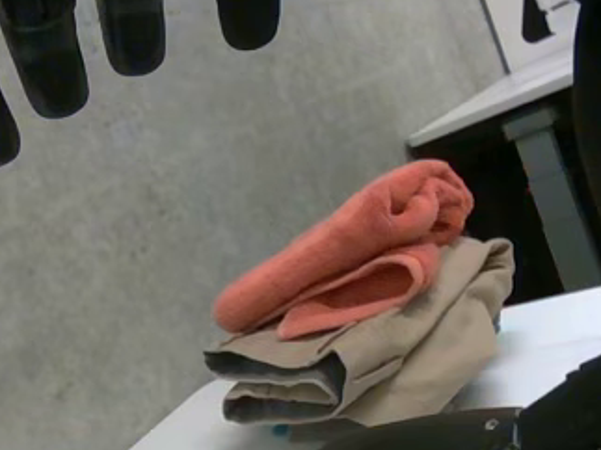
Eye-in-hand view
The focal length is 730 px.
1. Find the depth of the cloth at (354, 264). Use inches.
23.4
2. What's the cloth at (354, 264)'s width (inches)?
3.5
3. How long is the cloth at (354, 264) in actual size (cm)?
20.3
